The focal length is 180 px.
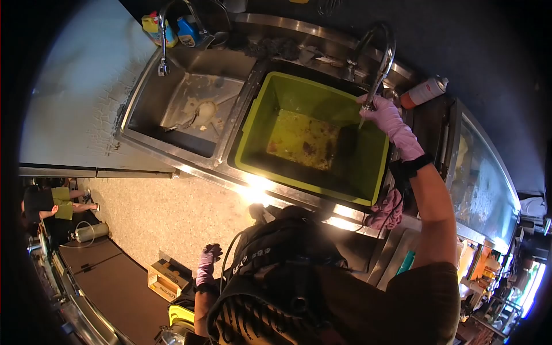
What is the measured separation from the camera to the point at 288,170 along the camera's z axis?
2.503 ft

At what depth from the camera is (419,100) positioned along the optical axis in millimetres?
447

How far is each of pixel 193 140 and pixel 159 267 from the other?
1.153 metres

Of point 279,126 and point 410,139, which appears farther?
point 279,126

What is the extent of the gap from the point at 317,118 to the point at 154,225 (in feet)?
5.094

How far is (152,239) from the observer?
117.5 centimetres

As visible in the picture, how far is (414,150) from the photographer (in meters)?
0.283

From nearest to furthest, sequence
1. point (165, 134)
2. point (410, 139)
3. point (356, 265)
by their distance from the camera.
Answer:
point (410, 139) < point (356, 265) < point (165, 134)

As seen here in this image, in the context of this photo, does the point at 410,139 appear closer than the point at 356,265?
Yes

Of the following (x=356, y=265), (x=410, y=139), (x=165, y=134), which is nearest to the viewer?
(x=410, y=139)

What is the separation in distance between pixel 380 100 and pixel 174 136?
0.880 metres

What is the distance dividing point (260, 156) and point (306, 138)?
0.218 m

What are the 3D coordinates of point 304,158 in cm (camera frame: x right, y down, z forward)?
(6.6, -8.2, 75.5)

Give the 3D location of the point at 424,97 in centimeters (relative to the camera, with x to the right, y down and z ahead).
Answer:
(46.6, -27.3, 42.7)

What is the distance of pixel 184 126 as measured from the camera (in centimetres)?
74.0

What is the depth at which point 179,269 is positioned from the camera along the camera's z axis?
46.06 inches

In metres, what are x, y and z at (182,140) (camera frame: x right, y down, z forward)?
(-0.523, -0.182, 0.745)

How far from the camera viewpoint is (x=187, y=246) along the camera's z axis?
1.192 meters

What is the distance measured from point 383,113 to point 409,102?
298 millimetres

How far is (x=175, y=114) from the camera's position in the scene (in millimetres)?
731

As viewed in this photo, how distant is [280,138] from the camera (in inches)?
29.85

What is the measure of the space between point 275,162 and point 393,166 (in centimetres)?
51.0
